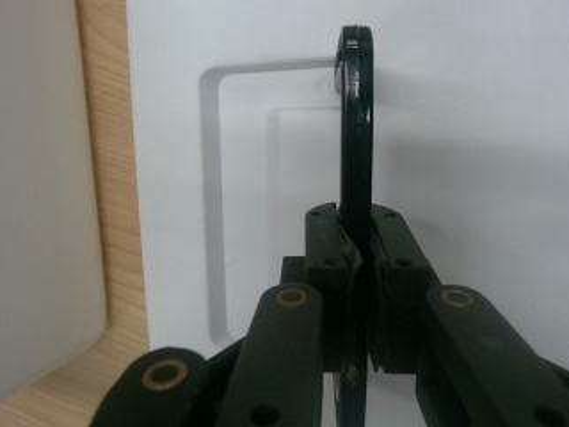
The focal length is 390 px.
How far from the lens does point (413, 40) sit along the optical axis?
13.9 cm

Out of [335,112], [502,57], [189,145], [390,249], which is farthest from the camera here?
[189,145]

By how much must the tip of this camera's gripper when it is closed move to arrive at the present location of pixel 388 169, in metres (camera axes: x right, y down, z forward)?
(0.023, -0.024, 0.040)

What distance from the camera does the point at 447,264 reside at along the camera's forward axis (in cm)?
14.9

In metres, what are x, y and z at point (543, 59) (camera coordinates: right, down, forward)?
(0.089, -0.053, 0.124)

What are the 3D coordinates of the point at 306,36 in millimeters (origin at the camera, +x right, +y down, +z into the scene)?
(9, -71, 155)

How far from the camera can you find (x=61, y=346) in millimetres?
191

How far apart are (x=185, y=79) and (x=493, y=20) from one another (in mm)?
128

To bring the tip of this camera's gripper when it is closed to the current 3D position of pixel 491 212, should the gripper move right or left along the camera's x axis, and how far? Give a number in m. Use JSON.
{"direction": "right", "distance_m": 0.059}

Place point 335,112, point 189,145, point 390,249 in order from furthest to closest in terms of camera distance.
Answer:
point 189,145, point 335,112, point 390,249

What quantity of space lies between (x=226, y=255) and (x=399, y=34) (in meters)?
0.12

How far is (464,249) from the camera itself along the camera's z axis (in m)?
0.14

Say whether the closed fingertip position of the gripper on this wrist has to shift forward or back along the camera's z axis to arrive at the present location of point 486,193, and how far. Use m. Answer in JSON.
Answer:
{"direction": "forward", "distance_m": 0.027}

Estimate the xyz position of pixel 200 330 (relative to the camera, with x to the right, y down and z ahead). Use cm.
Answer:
(-4.2, 5.8, 19.8)

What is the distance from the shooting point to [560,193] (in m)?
0.13

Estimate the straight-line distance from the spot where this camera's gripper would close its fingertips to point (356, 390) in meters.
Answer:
0.04

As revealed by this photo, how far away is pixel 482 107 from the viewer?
13.4 centimetres

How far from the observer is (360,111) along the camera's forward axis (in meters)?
0.08

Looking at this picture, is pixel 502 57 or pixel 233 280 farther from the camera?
pixel 233 280

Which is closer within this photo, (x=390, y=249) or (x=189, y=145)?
(x=390, y=249)

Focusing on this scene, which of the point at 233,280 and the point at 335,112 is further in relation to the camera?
the point at 233,280

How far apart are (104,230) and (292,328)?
178 millimetres

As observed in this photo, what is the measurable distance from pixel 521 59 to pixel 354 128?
0.09 m

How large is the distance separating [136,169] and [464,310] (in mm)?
172

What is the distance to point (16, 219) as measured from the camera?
168 mm

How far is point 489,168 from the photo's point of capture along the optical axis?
137 mm

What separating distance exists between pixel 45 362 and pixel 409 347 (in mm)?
176
